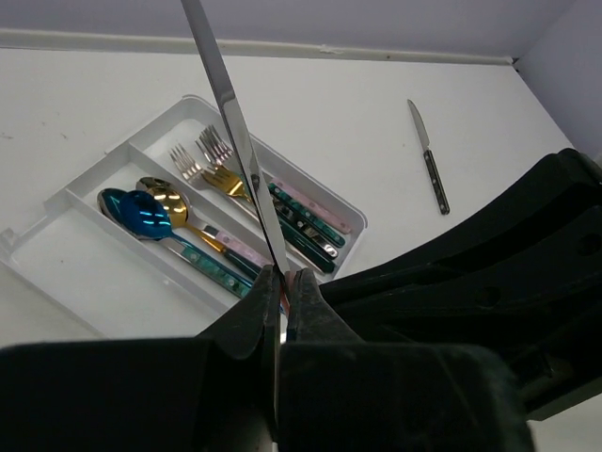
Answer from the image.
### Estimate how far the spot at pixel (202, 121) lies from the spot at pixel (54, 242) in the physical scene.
22 cm

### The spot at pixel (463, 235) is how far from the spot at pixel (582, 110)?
It's about 90 cm.

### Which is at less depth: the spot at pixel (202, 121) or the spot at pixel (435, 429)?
The closer one is the spot at pixel (435, 429).

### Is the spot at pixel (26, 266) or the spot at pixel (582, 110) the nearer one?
It's the spot at pixel (26, 266).

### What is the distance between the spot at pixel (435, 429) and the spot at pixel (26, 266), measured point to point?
It comes to 39 cm.

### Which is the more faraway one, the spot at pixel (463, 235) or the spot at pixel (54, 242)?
the spot at pixel (54, 242)

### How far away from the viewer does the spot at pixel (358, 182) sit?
I'd estimate 52 cm.

